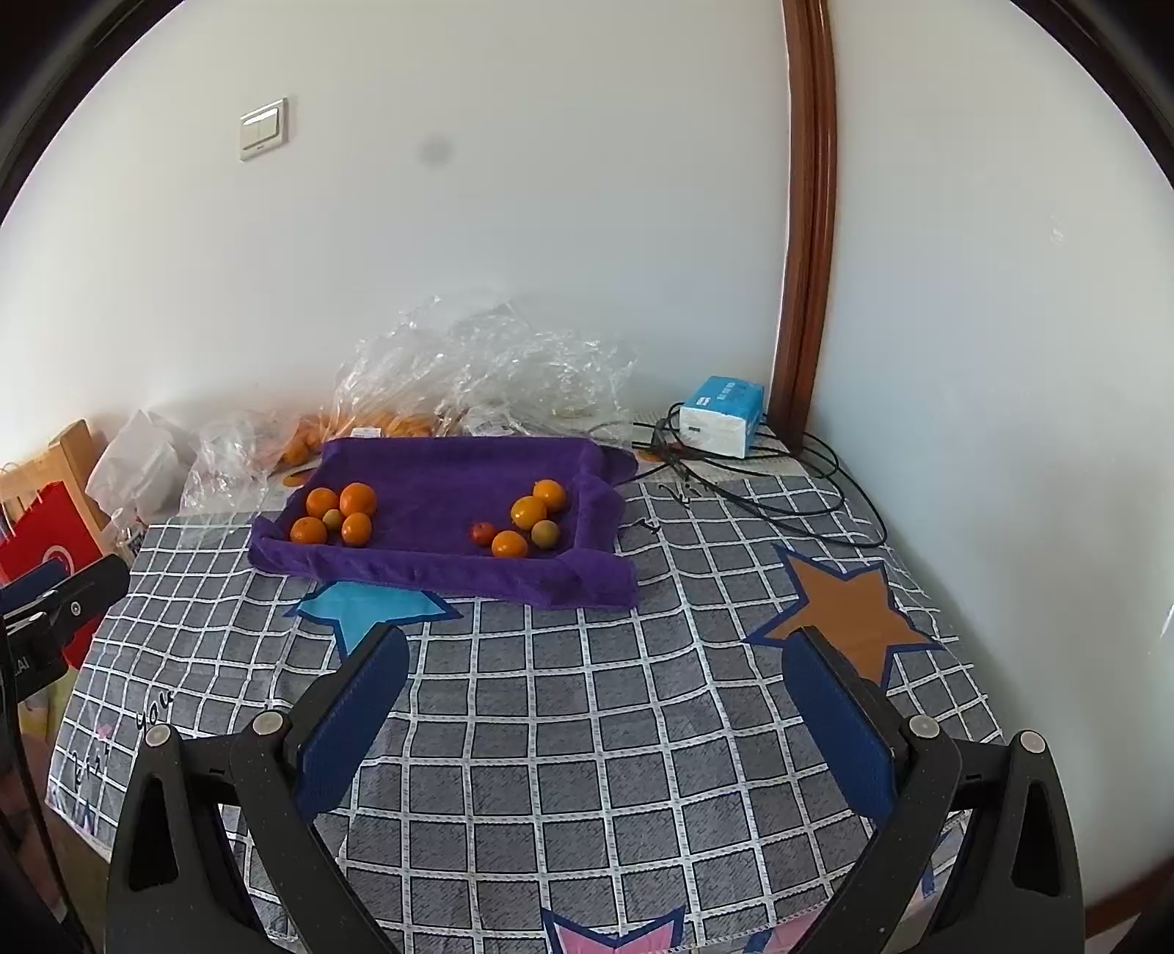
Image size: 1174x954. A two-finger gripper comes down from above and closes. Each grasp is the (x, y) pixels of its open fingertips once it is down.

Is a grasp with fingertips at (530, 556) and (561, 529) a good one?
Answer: Yes

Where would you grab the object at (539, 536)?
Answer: [[531, 558], [562, 528]]

